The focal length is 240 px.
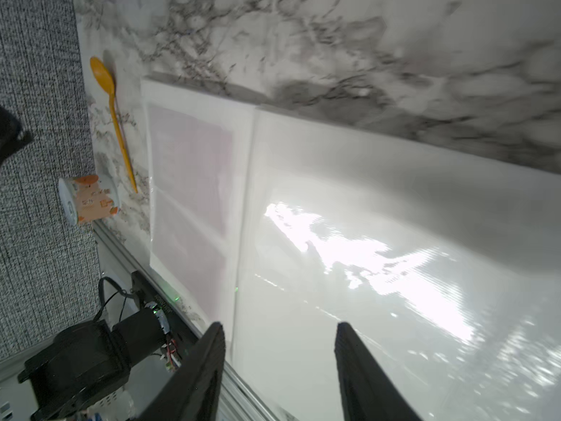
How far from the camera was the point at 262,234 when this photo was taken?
198 mm

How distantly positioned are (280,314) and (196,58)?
23.0cm

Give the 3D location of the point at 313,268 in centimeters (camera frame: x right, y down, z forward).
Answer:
(2.4, 3.9, 17.4)

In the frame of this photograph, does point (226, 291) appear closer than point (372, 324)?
No

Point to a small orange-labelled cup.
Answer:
(87, 201)

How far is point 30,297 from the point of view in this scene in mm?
524

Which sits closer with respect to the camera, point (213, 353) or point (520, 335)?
point (213, 353)

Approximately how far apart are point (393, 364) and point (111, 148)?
0.47 metres

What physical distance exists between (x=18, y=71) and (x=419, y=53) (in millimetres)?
591

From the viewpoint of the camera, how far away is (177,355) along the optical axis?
38.6cm

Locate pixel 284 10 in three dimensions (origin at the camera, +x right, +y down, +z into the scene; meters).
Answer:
(0.003, -0.127, 0.160)

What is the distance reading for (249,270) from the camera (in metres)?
0.22

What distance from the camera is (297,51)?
0.526ft

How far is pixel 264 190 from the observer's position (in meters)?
0.19

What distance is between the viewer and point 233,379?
0.32m

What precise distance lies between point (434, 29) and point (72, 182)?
486mm

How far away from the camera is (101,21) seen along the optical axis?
32.2 cm

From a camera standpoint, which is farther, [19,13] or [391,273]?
[19,13]

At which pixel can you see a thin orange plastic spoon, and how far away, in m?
(114, 111), 0.348 m
